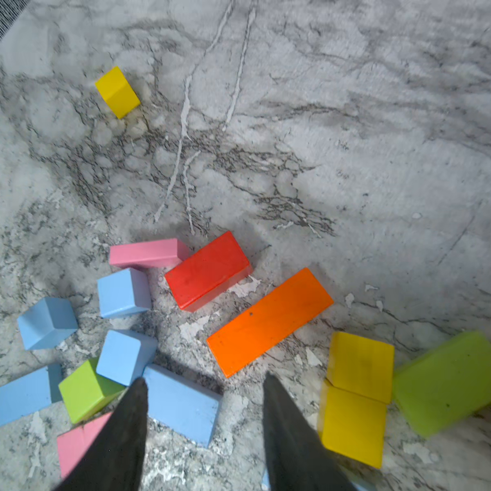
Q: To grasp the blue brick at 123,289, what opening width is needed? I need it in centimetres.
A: 4.0
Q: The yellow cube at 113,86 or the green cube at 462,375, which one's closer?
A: green cube
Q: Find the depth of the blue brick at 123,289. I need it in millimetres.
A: 220
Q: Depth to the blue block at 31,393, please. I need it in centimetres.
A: 23.3
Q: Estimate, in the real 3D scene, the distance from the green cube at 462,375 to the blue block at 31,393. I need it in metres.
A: 0.310
